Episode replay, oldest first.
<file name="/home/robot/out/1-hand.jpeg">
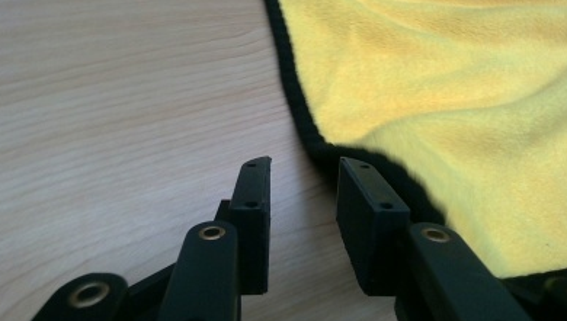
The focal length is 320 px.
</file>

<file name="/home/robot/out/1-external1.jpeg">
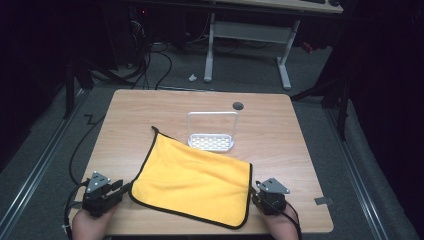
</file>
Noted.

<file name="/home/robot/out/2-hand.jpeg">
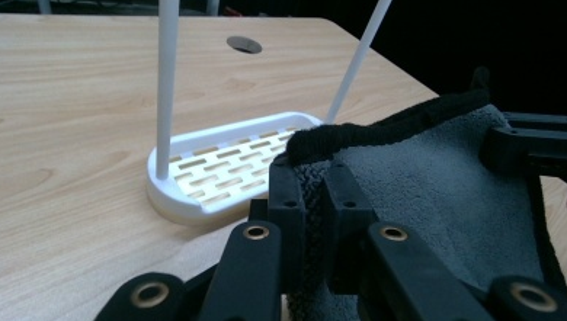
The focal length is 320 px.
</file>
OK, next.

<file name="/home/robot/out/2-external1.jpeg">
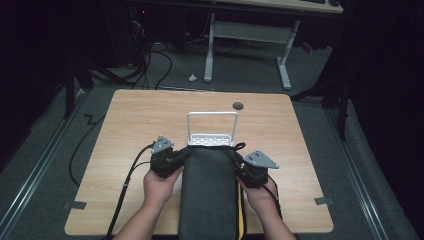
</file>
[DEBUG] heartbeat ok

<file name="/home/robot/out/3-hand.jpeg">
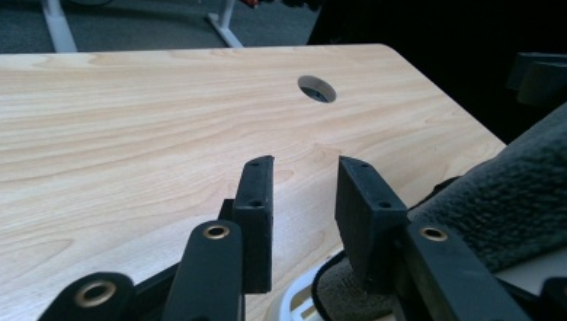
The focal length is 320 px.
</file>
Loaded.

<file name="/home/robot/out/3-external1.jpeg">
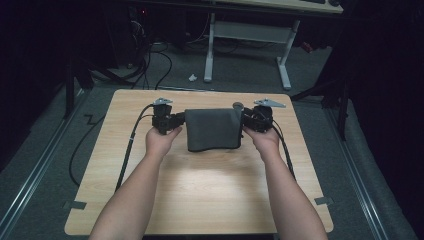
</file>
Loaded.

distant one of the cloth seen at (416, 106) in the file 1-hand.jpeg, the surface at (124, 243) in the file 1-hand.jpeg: cloth seen at (416, 106) in the file 1-hand.jpeg
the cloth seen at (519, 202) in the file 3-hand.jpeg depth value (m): 0.092
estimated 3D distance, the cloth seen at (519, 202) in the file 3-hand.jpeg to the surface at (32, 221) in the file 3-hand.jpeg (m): 0.225
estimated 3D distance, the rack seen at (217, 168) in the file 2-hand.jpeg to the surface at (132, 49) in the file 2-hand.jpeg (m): 0.205
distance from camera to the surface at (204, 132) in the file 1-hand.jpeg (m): 0.164
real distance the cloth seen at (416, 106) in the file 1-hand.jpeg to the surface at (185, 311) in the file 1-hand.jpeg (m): 0.177
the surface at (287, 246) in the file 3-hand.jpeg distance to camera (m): 0.221
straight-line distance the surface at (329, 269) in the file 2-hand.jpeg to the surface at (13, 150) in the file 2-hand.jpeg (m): 0.240
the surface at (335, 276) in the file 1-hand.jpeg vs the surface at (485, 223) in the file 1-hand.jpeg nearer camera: surface at (335, 276) in the file 1-hand.jpeg
